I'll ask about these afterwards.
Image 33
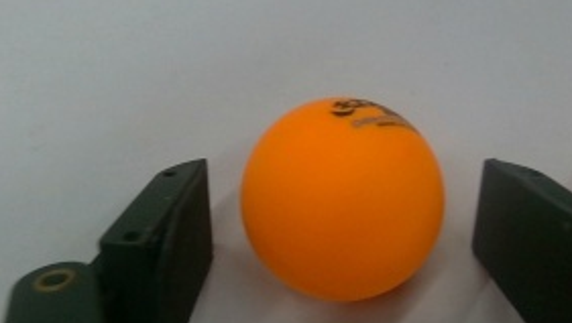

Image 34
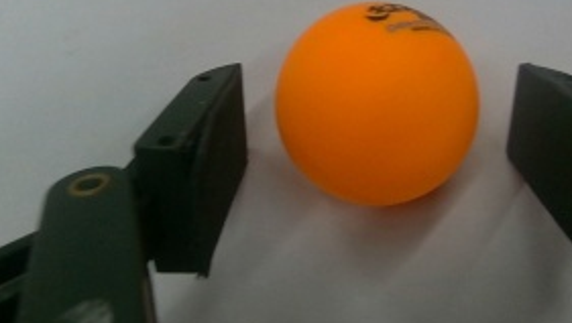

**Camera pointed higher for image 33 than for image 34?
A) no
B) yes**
B)

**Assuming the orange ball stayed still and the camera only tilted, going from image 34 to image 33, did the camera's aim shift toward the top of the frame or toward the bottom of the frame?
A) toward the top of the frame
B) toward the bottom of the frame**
A)

